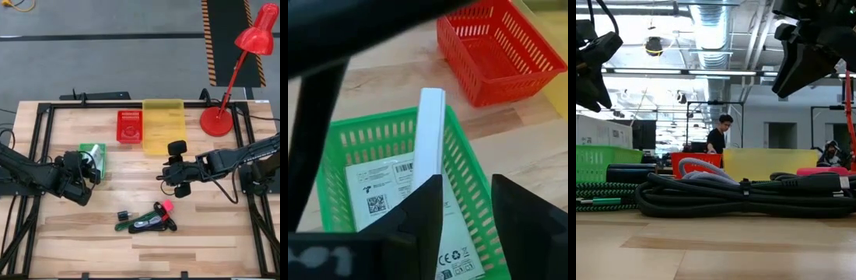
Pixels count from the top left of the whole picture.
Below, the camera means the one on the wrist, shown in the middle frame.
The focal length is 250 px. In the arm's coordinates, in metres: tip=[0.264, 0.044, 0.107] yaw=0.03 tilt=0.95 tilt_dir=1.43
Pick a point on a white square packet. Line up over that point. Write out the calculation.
White square packet: at (378, 195)
Where the gripper would land: (424, 245)
Gap right in the picture ≈ -0.042 m
Gap up in the picture ≈ 0.027 m
Picture right, in the arm's axes = (cos(yaw), sin(yaw)) = (cos(0.03), sin(0.03)) = (1.000, 0.030)
Picture up, in the arm's axes = (-sin(yaw), cos(yaw)) = (-0.030, 1.000)
Move = gap right × picture right + gap up × picture up = -0.042 × (1.000, 0.030) + 0.027 × (-0.030, 1.000) = (-0.043, 0.026) m
Goal = tip + move = (0.264, 0.044) + (-0.043, 0.026) = (0.221, 0.070) m
Distance to move = √((-0.043)² + 0.026²) = 0.050 m
Lined up before moving (within 0.02 m)? 0.050 ≥ 0.02, so no
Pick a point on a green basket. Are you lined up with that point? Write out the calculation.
Green basket: at (464, 159)
Where the gripper would land: (424, 245)
Gap right in the picture ≈ 0.021 m
Gap up in the picture ≈ 0.056 m
Picture right, in the arm's axes = (cos(yaw), sin(yaw)) = (cos(0.03), sin(0.03)) = (1.000, 0.030)
Picture up, in the arm's axes = (-sin(yaw), cos(yaw)) = (-0.030, 1.000)
Move = gap right × picture right + gap up × picture up = 0.021 × (1.000, 0.030) + 0.056 × (-0.030, 1.000) = (0.019, 0.057) m
Goal = tip + move = (0.264, 0.044) + (0.019, 0.057) = (0.283, 0.101) m
Distance to move = √(0.019² + 0.057²) = 0.060 m
Lined up (within 0.02 m)? 0.060 ≥ 0.02, so no
